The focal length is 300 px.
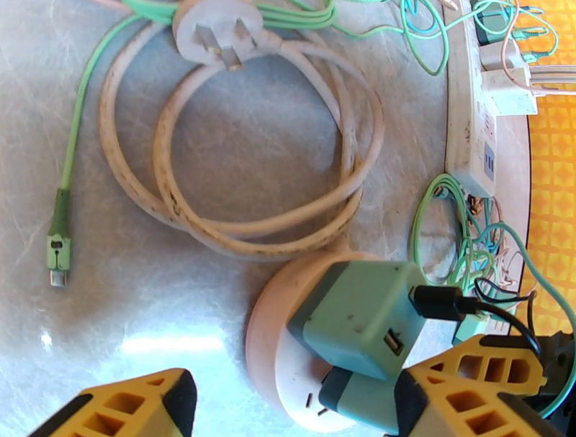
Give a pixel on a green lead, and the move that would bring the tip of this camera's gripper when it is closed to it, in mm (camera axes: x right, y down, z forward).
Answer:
(57, 249), offset (-92, -41, -1)

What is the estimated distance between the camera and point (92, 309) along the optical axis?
0.340 feet

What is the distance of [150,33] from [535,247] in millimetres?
815

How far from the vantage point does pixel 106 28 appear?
0.09 m

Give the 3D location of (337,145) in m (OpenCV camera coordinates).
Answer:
(0.026, -0.049, 0.168)

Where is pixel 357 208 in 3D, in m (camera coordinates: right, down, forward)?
(0.041, -0.014, 0.183)

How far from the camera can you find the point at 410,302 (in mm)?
100

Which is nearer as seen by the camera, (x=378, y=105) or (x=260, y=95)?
(x=260, y=95)

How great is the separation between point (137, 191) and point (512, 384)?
170 millimetres

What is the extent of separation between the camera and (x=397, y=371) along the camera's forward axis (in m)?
0.10

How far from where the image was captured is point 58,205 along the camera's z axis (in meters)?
0.09

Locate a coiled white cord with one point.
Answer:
[106, 136]

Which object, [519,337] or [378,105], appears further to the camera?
[378,105]

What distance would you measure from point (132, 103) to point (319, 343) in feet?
0.40

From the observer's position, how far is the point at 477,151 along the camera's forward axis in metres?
0.23

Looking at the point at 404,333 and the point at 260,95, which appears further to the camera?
the point at 260,95

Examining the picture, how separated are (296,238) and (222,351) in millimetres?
70

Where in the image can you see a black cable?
(440,302)

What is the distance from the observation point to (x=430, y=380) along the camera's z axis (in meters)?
0.07

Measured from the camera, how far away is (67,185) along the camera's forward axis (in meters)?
0.09

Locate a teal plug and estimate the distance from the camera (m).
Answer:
(359,316), 0.099 m
